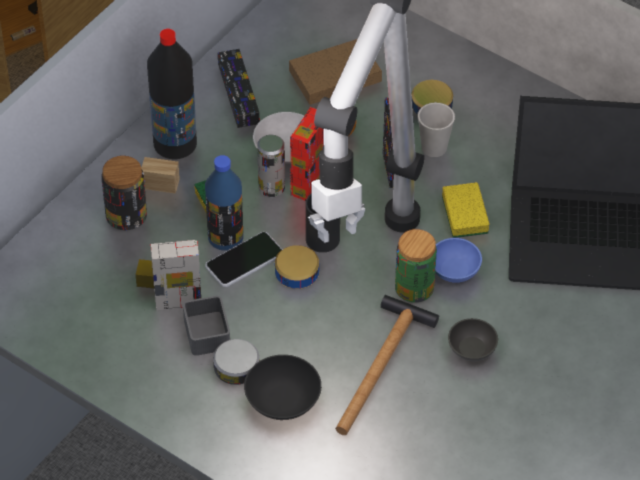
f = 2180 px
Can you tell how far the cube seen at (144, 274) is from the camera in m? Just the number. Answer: 4.1
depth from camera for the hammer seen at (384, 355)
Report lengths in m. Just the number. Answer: 4.0
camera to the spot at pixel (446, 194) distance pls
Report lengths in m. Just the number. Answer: 4.3
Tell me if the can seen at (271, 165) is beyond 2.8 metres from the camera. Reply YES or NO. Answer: YES
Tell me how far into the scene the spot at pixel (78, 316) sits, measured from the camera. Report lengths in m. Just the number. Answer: 4.1
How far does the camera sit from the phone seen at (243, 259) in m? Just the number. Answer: 4.2
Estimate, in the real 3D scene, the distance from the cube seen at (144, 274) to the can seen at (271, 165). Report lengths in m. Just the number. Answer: 0.3
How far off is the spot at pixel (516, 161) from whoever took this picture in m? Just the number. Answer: 4.3
